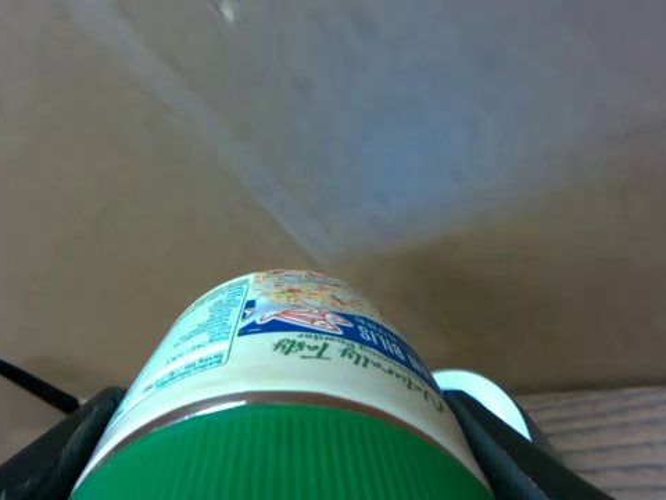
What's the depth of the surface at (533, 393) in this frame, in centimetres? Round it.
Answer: 24
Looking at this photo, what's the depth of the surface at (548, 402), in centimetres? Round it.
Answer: 23
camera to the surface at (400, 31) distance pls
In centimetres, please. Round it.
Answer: 12
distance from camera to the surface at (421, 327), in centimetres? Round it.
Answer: 22
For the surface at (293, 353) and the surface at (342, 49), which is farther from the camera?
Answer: surface at (342, 49)
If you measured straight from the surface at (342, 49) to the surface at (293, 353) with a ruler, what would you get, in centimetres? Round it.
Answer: 10
